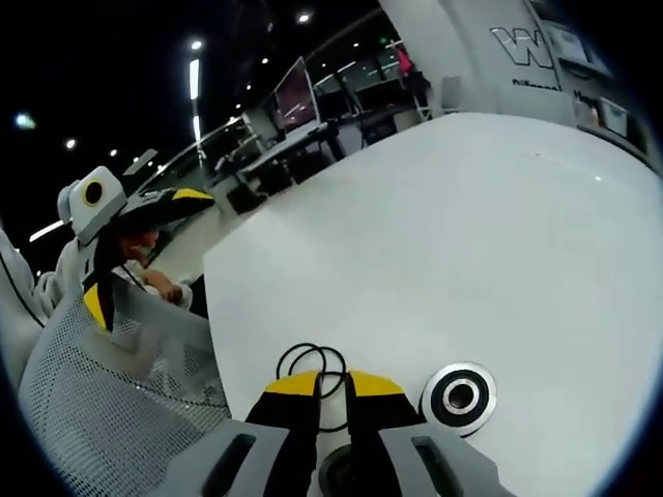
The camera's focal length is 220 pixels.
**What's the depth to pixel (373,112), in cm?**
Close to 186.2 centimetres.

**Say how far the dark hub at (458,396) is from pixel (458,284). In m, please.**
Straight line: 0.094 metres.

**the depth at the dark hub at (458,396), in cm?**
Estimated at 8.2 centimetres.

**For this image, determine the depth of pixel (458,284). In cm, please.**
15.3 centimetres.

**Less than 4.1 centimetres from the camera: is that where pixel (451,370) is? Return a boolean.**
false

